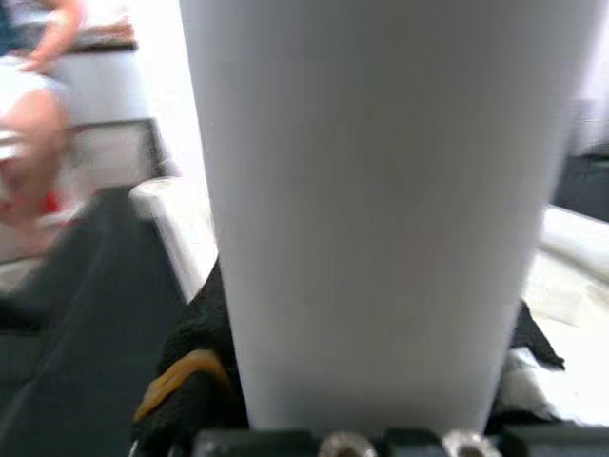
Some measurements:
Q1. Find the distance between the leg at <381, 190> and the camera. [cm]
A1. It's roughly 4.9 cm from the lens.

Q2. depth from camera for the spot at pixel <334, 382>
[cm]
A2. Somewhere near 6.5 cm.

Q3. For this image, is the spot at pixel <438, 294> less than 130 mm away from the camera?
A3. Yes

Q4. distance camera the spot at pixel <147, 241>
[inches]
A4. The camera is 17.7 in from the spot at pixel <147, 241>.

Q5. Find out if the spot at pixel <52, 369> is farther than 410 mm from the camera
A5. No

